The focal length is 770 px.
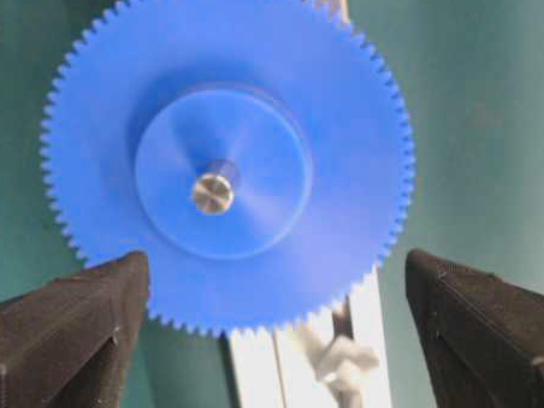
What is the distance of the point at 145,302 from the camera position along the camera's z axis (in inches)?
6.47

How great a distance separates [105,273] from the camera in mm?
143

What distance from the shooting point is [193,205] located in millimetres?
239

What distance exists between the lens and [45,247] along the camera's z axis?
0.308 meters

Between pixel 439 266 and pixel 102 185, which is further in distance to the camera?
pixel 102 185

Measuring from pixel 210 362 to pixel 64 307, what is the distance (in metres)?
0.206

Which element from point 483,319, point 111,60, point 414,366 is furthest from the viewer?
point 414,366

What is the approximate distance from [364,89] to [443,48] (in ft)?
0.195

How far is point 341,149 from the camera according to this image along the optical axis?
0.784ft

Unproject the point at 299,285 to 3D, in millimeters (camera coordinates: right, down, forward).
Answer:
(9, 27, 254)

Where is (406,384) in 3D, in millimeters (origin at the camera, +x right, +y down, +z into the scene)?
(59, 80, 334)

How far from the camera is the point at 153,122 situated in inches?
9.20

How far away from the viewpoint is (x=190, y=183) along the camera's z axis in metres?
0.237

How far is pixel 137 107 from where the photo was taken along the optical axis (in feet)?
0.785

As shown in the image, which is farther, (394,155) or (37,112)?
(37,112)

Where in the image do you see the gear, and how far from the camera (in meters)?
[289,90], 0.234 meters

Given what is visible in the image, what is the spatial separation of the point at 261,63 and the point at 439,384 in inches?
4.88
